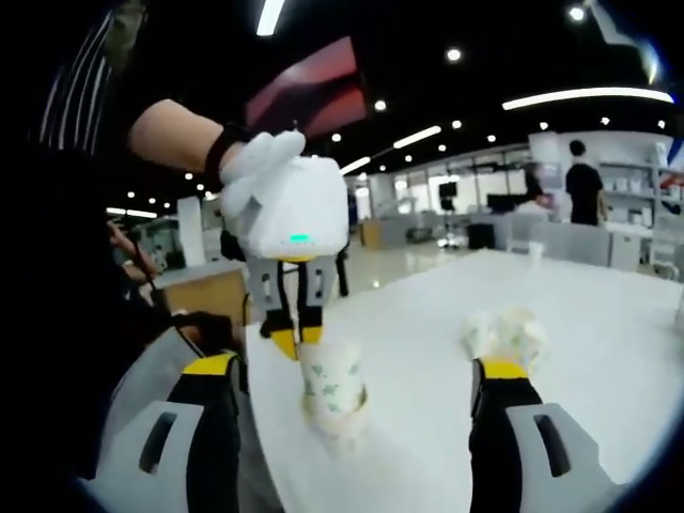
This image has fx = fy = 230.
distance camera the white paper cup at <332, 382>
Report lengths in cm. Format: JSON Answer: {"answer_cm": 18.5}
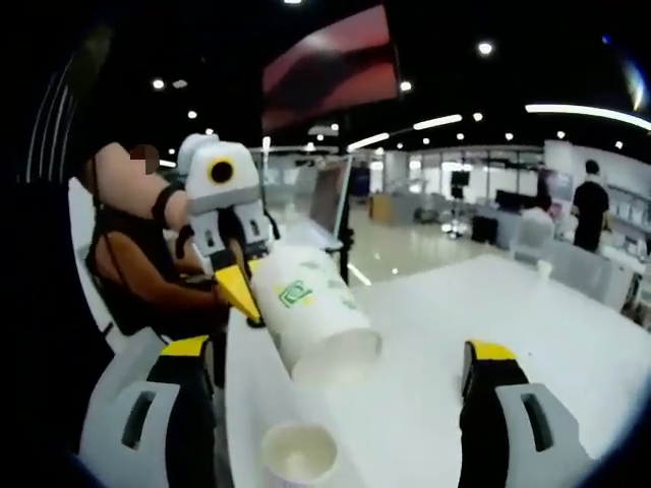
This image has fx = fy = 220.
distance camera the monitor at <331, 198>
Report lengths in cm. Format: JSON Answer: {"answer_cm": 62.7}
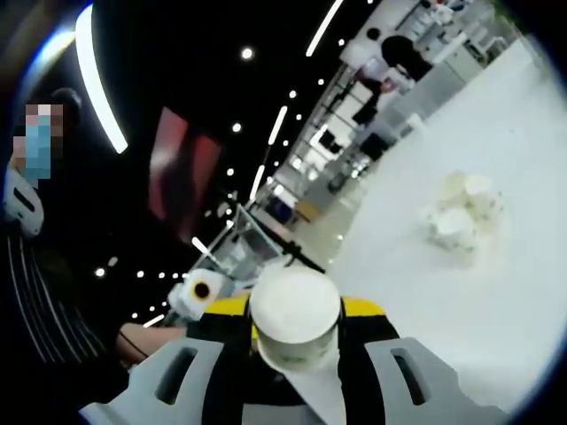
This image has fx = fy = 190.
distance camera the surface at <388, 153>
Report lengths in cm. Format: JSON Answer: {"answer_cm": 98.4}
